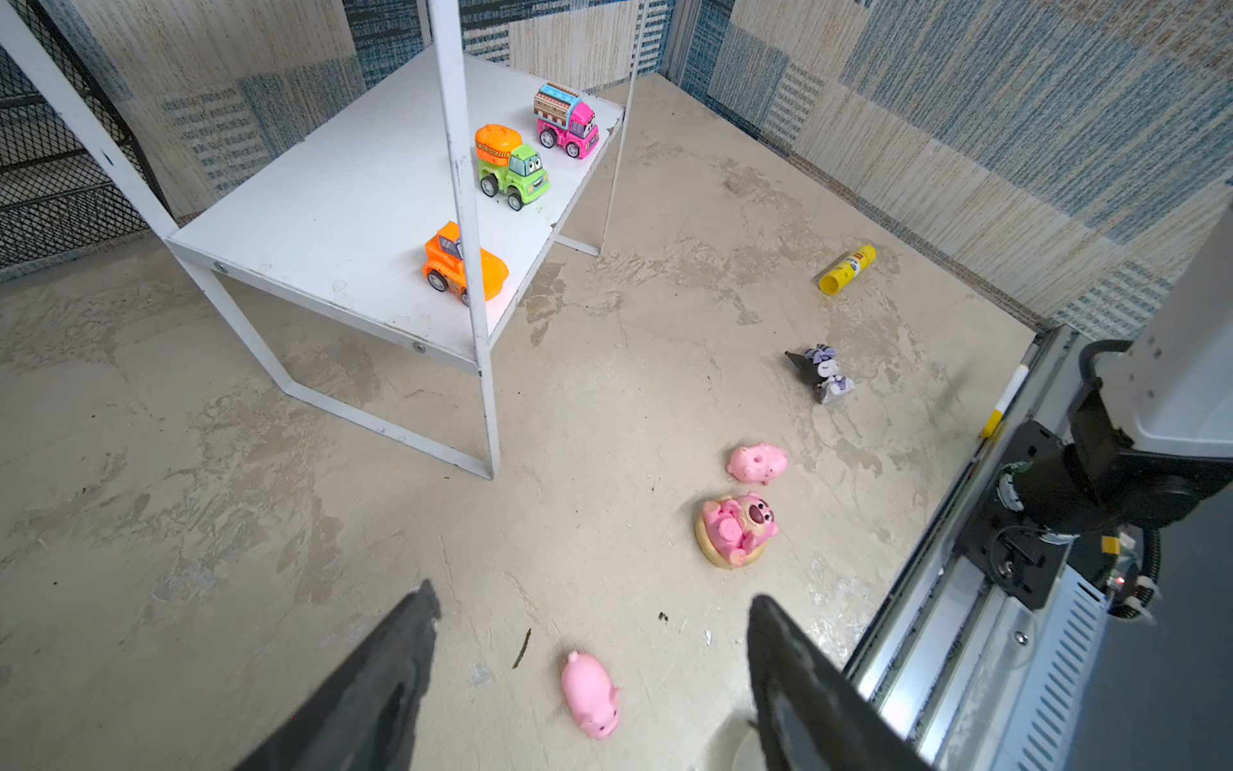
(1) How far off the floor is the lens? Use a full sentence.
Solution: The camera is 36.3 cm above the floor.
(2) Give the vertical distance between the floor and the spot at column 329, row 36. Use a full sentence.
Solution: Measured up from the floor, the spot at column 329, row 36 is at 12.2 cm.
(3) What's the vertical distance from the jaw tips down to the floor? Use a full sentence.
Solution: The tool tip's height over the floor is 25.7 cm.
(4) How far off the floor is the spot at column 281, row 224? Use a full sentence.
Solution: The spot at column 281, row 224 is 16.4 cm above the floor.
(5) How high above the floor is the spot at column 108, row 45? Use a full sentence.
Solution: Relative to the floor, the height of the spot at column 108, row 45 is 14.3 cm.
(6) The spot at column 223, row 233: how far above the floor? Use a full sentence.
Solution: Relative to the floor, the height of the spot at column 223, row 233 is 16.4 cm.
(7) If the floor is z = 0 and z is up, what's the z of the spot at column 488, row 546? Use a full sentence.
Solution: Relative to the floor, the height of the spot at column 488, row 546 is 0.0 cm.
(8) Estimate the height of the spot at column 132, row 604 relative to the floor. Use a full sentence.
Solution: Relative to the floor, the height of the spot at column 132, row 604 is 0.0 cm.
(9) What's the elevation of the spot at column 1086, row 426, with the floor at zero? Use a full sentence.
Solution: The spot at column 1086, row 426 is 12.2 cm above the floor.
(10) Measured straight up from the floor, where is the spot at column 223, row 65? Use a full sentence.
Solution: Relative to the floor, the height of the spot at column 223, row 65 is 11.4 cm.
